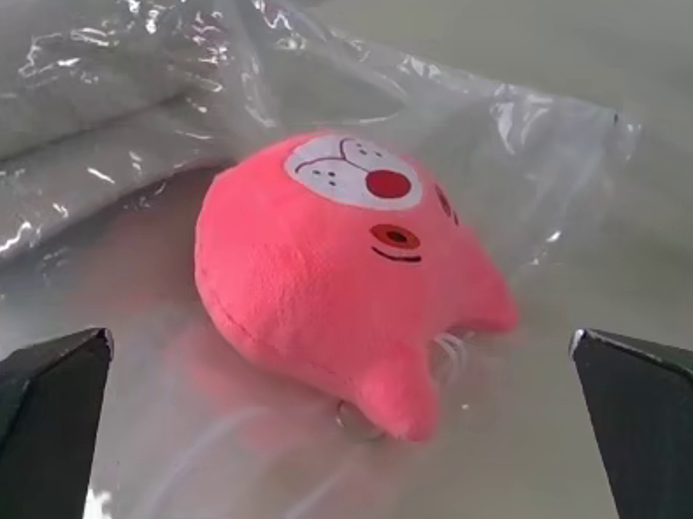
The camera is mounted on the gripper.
the toy at 341,279 camera distance (centimetres):
17.0
the spot at 325,393 depth estimate (centimetres):
19.2
the spot at 14,128 camera depth (centimetres):
19.9
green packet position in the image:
Not visible
